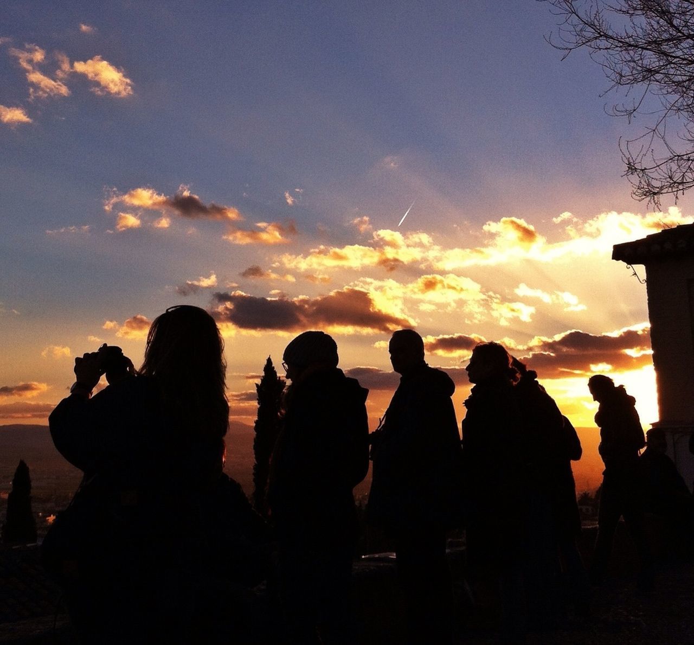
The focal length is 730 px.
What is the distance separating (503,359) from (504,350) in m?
0.10

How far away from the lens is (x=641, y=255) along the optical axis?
47.7ft

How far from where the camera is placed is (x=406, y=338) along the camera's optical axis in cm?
421

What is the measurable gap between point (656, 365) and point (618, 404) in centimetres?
869

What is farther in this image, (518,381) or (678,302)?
(678,302)

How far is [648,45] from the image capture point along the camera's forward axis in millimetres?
8734

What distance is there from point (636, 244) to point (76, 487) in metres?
14.1

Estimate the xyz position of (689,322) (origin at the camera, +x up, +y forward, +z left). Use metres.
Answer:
(0.00, 14.22, -6.66)

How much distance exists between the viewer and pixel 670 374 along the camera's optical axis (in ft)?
47.5

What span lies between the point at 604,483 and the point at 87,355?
553 cm

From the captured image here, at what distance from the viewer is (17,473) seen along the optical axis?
26.8m

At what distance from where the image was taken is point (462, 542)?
652cm

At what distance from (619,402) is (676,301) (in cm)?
869

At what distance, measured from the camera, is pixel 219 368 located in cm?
253

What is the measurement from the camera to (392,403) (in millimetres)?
4152

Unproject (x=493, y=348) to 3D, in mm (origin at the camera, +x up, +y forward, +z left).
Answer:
(-174, 4906, -980)

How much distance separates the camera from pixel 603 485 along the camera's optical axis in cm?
677

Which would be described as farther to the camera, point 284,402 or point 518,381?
point 518,381

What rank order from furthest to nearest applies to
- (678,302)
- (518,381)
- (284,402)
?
(678,302) > (518,381) > (284,402)

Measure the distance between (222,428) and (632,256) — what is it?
45.1ft

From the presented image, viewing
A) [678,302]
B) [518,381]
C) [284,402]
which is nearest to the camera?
[284,402]

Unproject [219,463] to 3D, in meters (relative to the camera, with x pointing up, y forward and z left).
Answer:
(-0.47, 2.46, 0.43)
